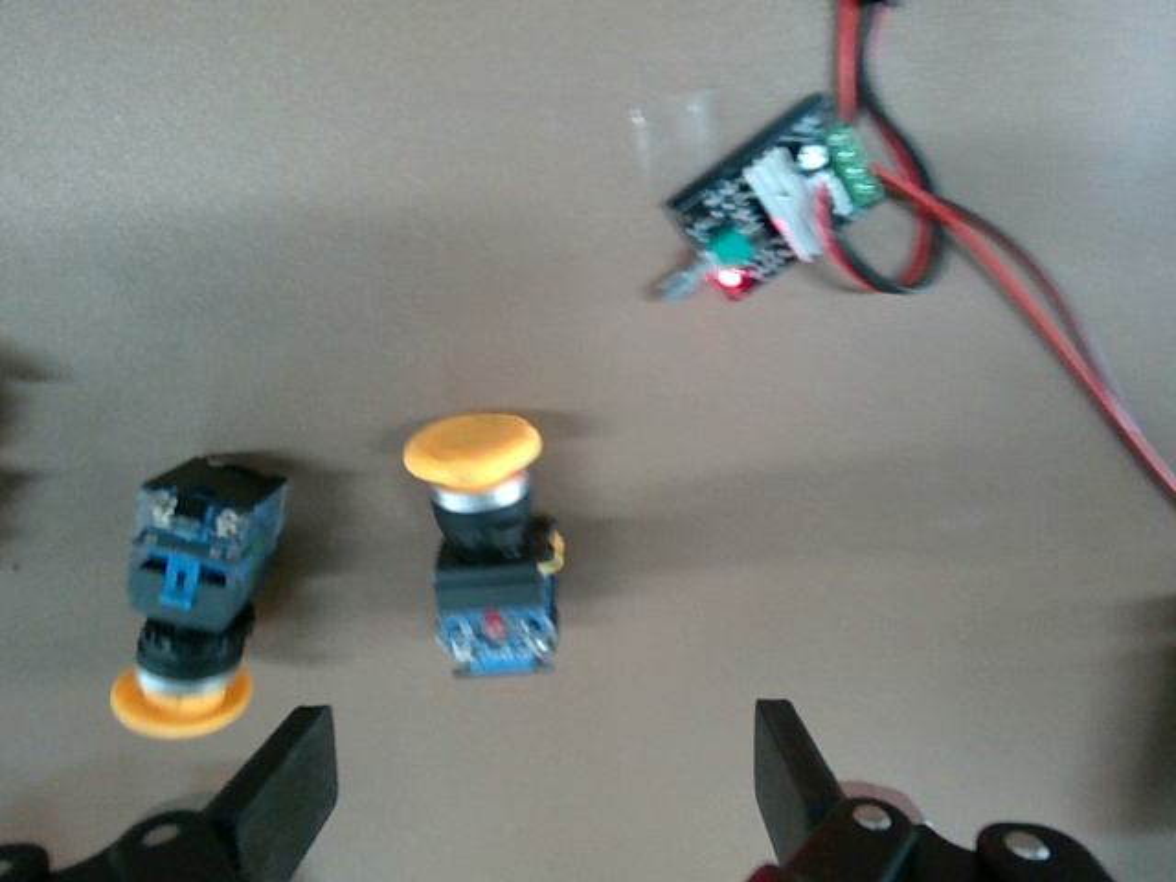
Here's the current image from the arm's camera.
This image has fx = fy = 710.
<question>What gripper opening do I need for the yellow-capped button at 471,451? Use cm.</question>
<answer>Around 3.8 cm</answer>
